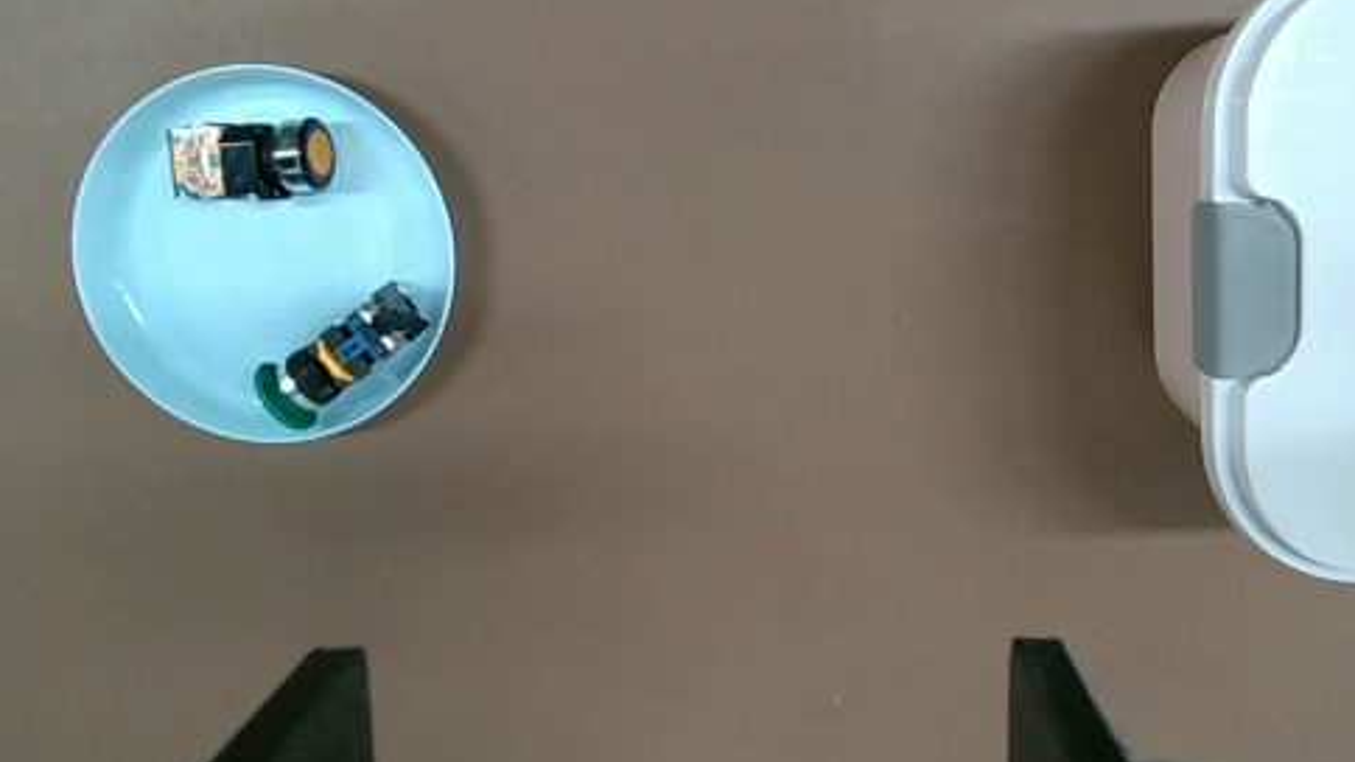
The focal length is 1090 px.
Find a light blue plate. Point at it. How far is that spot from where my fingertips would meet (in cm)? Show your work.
Where the fingertips would meet: at (696, 663), depth: about 16.4 cm
Light blue plate: at (200, 289), depth: about 54.0 cm
Ahead = object depth - fingertip depth = 54.0 - 16.4 = 37.6 cm
Right of the fingertips: about -27.2 cm
Down from the fingertips: about -4.4 cm
Straight-line distance = sqrt(ahead^2 + right^2 + down^2) = sqrt(37.6^2 + (-27.2)^2 + (-4.4)^2) = 46.6 cm
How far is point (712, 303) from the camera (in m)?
0.547
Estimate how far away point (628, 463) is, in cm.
55.8
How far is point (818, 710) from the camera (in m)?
0.578
